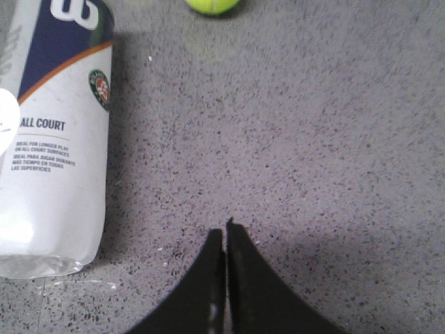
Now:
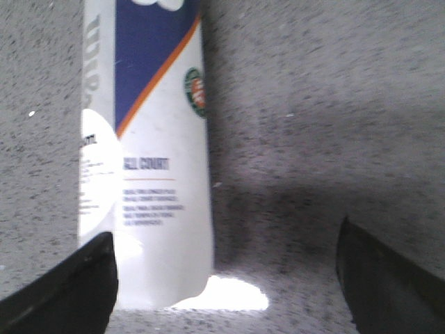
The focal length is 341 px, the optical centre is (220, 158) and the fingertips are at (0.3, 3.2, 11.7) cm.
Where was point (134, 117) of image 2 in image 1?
[38, 89]
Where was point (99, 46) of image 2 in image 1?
[16, 43]
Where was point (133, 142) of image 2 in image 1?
[33, 106]
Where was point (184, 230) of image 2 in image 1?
[73, 182]
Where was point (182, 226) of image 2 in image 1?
[71, 178]
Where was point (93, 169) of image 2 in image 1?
out of view
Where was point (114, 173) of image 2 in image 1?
[10, 130]
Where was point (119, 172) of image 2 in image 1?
[16, 129]
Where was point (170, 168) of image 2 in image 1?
[66, 130]
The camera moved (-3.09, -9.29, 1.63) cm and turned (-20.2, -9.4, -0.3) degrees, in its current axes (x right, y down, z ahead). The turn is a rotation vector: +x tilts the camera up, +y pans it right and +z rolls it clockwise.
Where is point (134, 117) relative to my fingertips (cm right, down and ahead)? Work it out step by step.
Same point in image 1: (38, 89)
Lens distortion: small
Corrected for the turn = (38, 89) rotated by (20.2, 9.4, 0.3) degrees = (86, -42)
Disparity in y = -42 - 117 = -159 px
Pixels from centre = -42 - 158 = -200 px
Depth = (focal length * move down - pixels from centre * move ahead) / disparity = (341 * (-9.29) - (-200) * 1.63) / (-159) = (-3167.89 - (-326)) / (-159) = -2841.89 / (-159) = 17.9 cm
Right of the camera = (x - centre x) * depth / focal length = (134 - 220) * 17.9 / 341 = -4.5 cm
Down from the camera = (y - centre y) * depth / focal length = (117 - 158) * 17.9 / 341 = -2.2 cm
Offset = (right, down, depth) - fingertips = (-4.5, -2.2, 17.9) - (0.3, 3.2, 11.7) = (-4.8, -5.4, 6.2) cm
Between the fingers? no
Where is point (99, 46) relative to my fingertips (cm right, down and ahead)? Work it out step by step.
Same point in image 1: (16, 43)
Lens distortion: small
Corrected for the turn = (16, 43) rotated by (20.2, 9.4, 0.3) degrees = (55, -98)
Disparity in y = -98 - 46 = -144 px
Pixels from centre = -98 - 158 = -256 px
Depth = (focal length * move down - pixels from centre * move ahead) / disparity = (341 * (-9.29) - (-256) * 1.63) / (-144) = (-3167.89 - (-417.28)) / (-144) = -2750.61 / (-144) = 19.1 cm
Right of the camera = (x - centre x) * depth / focal length = (99 - 220) * 19.1 / 341 = -6.8 cm
Down from the camera = (y - centre y) * depth / focal length = (46 - 158) * 19.1 / 341 = -6.3 cm
Offset = (right, down, depth) - fingertips = (-6.8, -6.3, 19.1) - (0.3, 3.2, 11.7) = (-7.1, -9.5, 7.4) cm
Between the fingers? no
